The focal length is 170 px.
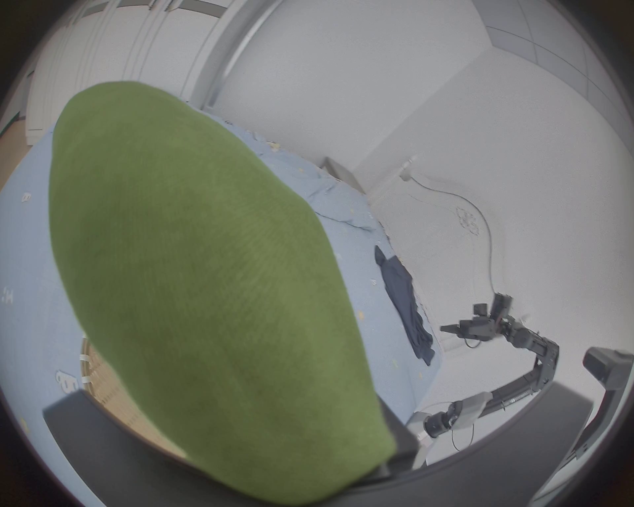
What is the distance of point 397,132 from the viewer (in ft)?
4.699

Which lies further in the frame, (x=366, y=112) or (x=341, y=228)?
(x=366, y=112)

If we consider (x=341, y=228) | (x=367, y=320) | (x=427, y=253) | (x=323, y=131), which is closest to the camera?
(x=367, y=320)

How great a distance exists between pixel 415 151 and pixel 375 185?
499 millimetres

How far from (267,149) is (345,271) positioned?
66.5 cm

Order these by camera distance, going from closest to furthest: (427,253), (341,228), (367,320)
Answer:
(367,320) → (341,228) → (427,253)

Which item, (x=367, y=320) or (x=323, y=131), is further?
(x=323, y=131)

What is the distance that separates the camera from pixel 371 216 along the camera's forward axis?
3.563 ft

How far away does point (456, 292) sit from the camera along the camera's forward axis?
89.0 cm

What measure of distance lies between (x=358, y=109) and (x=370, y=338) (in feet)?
5.855

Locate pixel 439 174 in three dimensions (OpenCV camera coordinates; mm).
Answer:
(952, -614, 1085)

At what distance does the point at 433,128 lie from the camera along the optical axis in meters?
1.126

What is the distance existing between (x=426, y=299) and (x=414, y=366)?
0.574 metres

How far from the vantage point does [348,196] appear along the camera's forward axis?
0.984 meters

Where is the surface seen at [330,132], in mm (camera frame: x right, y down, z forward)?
(130, -1151, 1412)

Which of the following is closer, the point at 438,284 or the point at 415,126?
the point at 438,284

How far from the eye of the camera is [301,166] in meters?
0.807

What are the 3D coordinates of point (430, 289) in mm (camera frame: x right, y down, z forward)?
(773, 244, 1028)

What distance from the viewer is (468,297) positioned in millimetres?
830

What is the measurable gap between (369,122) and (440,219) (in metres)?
1.158

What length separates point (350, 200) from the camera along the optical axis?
0.966m

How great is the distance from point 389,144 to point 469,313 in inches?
65.67

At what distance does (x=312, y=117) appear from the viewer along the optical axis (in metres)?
1.263
